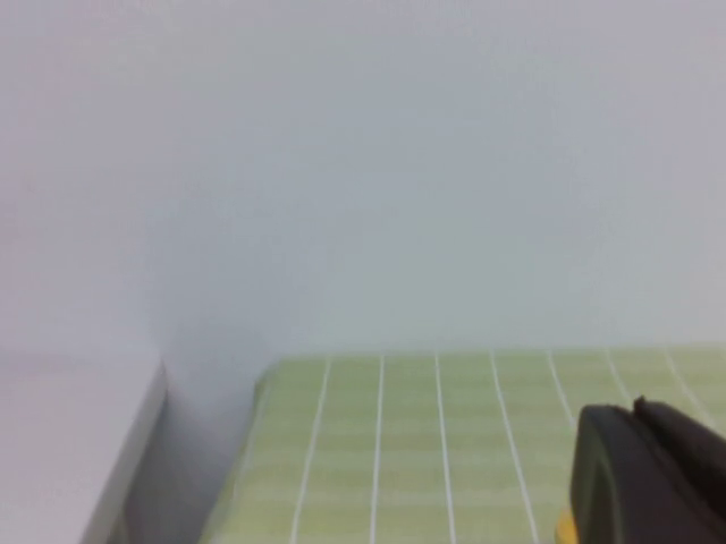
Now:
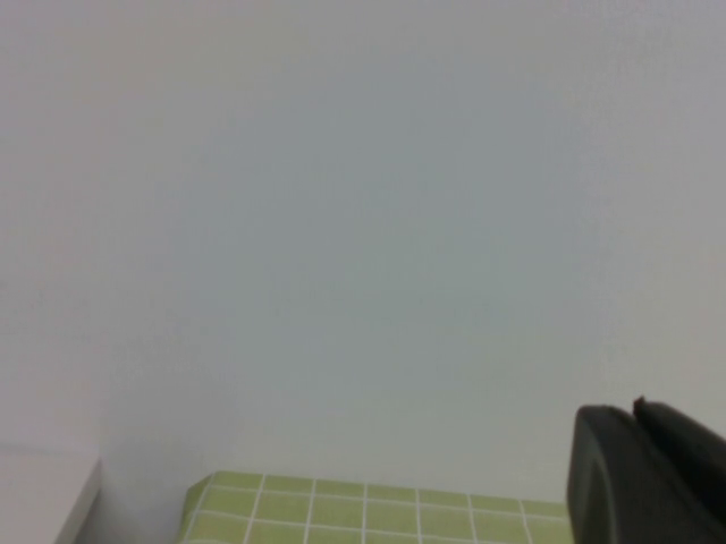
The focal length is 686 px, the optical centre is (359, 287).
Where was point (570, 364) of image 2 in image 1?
[649, 189]
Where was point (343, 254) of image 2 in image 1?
[380, 99]
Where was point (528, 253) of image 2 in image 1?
[590, 64]
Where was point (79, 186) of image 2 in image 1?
[88, 63]
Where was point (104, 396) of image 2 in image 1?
[154, 292]
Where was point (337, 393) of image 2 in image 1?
[394, 259]
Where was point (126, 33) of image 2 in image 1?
out of view
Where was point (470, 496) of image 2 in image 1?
[550, 353]
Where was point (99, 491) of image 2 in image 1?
[166, 394]
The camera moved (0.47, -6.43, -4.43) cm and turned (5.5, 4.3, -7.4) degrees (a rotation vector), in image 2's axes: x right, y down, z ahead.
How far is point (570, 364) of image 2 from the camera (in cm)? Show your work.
Same point in image 1: (649, 189)
Lens distortion: small
Without the rotation = (649, 189) rotated by (-5.5, -4.3, 7.4) degrees = (594, 291)
Parallax in y = 291 − 364 = -73 px
Pixels from centre = 291 − 287 = 4 px
Depth = (focal length × move down − pixels from centre × move ahead) / parallax = (686 × (-6.43) − 4 × (-4.43)) / (-73) = (-4410.98 − (-17.72)) / (-73) = -4393.26 / (-73) = 60.2 cm
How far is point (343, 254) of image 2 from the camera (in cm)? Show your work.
Same point in image 1: (380, 99)
Lens distortion: small
Without the rotation = (380, 99) rotated by (-5.5, -4.3, 7.4) degrees = (348, 169)
Parallax in y = 169 − 254 = -85 px
Pixels from centre = 169 − 287 = -118 px
Depth = (focal length × move down − pixels from centre × move ahead) / parallax = (686 × (-6.43) − (-118) × (-4.43)) / (-85) = (-4410.98 − 522.74) / (-85) = -4933.72 / (-85) = 58.0 cm
